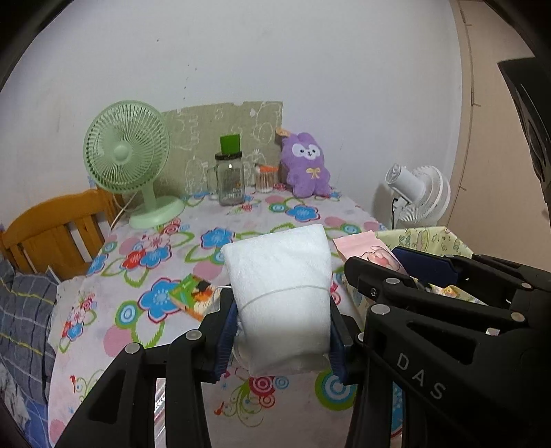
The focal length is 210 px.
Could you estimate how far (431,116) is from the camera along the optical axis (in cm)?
71.4

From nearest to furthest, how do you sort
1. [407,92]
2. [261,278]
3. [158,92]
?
[261,278]
[158,92]
[407,92]

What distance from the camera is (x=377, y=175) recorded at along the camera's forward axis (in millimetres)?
824

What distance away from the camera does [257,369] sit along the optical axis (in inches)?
3.02

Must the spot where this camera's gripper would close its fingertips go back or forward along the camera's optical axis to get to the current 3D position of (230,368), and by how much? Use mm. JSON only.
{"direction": "forward", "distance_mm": 83}

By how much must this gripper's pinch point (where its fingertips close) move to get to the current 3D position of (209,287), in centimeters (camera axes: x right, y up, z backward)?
(-9.8, -3.3, -16.0)

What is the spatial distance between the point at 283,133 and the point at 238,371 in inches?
25.17

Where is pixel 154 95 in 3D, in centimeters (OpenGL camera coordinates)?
(-36.5, 43.2, -43.9)

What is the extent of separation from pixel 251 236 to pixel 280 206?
156 mm

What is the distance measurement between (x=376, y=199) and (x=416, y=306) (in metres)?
0.95

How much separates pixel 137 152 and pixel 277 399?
0.49 meters

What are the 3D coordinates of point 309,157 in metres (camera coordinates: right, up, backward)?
(0.094, 0.247, -0.590)

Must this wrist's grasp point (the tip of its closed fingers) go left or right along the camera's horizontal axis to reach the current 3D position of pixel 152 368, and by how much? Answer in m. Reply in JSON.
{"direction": "left", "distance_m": 0.047}

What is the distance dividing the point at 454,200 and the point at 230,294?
1379 mm

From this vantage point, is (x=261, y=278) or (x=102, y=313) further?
(x=102, y=313)

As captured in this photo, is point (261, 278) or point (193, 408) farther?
point (261, 278)

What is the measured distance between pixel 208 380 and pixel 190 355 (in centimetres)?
1.1

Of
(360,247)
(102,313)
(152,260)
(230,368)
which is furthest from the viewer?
(152,260)

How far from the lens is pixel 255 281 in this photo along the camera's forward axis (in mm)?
100

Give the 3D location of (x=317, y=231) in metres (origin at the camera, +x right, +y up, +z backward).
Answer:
(0.024, 0.005, -0.125)

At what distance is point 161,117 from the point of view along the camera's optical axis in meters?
0.34

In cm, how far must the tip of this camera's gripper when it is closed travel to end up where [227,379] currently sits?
15.4

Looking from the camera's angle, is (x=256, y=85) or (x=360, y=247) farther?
(x=256, y=85)

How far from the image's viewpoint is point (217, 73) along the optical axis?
0.47m

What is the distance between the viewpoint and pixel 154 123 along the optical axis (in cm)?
33.8

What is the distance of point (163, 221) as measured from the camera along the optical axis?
0.49m

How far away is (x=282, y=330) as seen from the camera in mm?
82
